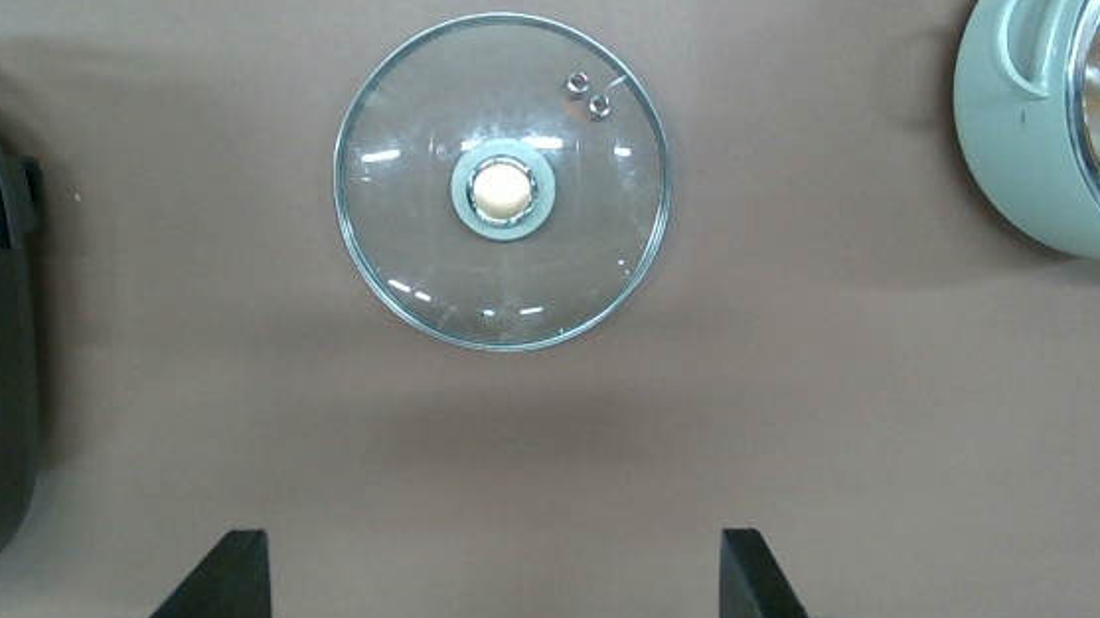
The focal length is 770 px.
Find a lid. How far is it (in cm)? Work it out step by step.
Pixel: (502, 93)
Opposite edges: (334, 182), (670, 182)
Size in the image = 670 - 334 = 336 px
True size ~ 23.9 cm
Depth = focal length * true size / size in the image = 770 * 23.9 / 336 = 54.8 cm
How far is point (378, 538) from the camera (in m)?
0.587
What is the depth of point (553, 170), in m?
0.546
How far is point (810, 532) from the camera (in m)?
0.596
